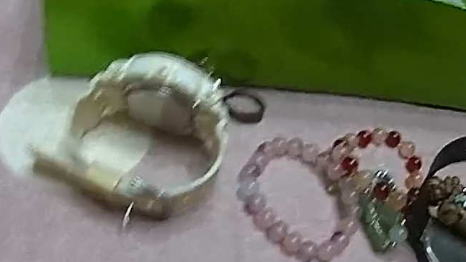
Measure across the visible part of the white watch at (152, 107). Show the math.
Real size ~ 6.4 cm
Endpoints: (104, 202), (179, 56)
Size in pixels = sqrt((179 - 104)**2 + (202 - 56)**2) = 164 px
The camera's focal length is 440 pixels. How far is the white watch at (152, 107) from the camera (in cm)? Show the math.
Distance from the camera = focal length * real size / size in pixels = 440 * 6.4 / 164 = 17.2 cm
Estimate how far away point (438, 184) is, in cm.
18.8
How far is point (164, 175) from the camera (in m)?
0.187
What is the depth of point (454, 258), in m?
0.172
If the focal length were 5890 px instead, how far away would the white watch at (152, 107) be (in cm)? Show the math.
Distance from the camera = focal length * real size / size in pixels = 5890 * 6.4 / 164 = 229.9 cm
